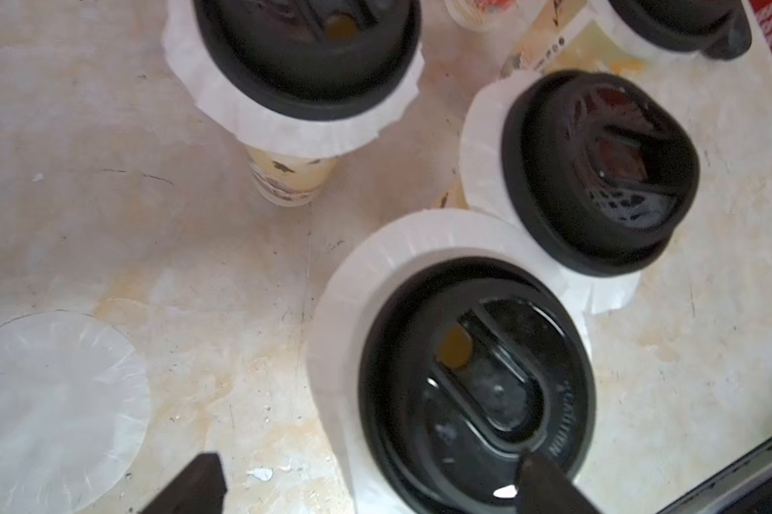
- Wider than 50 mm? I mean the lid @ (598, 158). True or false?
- True.
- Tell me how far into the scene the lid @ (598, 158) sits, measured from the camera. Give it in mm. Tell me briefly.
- The camera is 161 mm from the lid @ (598, 158).
